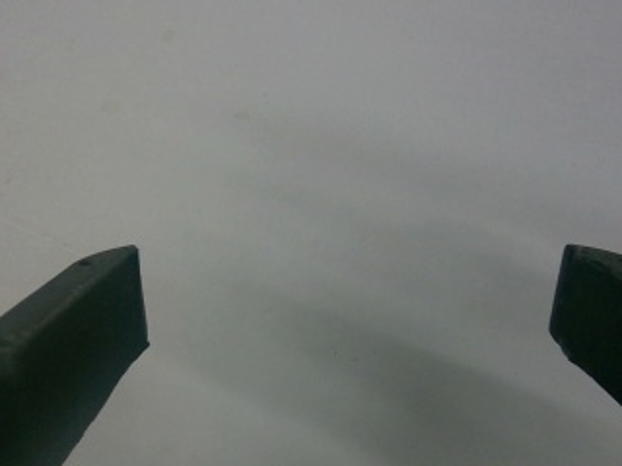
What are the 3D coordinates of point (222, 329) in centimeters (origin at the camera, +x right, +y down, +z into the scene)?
(-3.1, 3.3, 14.6)

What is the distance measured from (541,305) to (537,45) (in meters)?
0.110

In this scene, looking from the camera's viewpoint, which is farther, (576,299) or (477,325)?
(477,325)

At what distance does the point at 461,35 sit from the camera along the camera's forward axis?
0.595 ft

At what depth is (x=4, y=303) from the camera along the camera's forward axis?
15.6 cm

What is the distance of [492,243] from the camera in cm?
14.9

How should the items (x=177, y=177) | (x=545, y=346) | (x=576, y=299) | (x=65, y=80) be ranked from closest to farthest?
(x=576, y=299)
(x=545, y=346)
(x=177, y=177)
(x=65, y=80)

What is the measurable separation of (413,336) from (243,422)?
6.2 cm

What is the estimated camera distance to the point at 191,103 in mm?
181

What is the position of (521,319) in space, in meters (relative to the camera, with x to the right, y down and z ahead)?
(0.069, 0.029, 0.139)

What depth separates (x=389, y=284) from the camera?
0.482 feet

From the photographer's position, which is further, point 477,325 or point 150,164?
point 150,164

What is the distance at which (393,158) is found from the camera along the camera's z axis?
0.164 metres

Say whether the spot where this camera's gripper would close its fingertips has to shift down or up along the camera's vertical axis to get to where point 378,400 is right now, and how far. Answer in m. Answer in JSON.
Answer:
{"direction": "down", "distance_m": 0.047}

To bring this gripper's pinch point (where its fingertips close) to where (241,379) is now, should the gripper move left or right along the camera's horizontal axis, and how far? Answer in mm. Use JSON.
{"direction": "left", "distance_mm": 31}

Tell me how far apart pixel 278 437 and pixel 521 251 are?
10.3 cm

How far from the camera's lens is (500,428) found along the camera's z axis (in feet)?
0.424

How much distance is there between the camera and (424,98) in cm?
17.2

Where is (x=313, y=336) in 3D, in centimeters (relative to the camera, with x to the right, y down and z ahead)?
(0.1, 3.5, 14.3)

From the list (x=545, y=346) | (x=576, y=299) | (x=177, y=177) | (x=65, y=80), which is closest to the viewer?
(x=576, y=299)

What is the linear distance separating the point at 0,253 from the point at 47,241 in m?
0.019

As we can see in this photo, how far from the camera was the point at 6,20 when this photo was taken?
0.683 feet

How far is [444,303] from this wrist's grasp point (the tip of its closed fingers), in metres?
0.052

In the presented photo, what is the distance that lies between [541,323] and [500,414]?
0.107ft

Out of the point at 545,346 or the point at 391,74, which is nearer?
the point at 545,346

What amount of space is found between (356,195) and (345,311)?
0.044 metres

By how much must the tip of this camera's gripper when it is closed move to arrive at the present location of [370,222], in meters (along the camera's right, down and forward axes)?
(0.014, -0.010, 0.043)
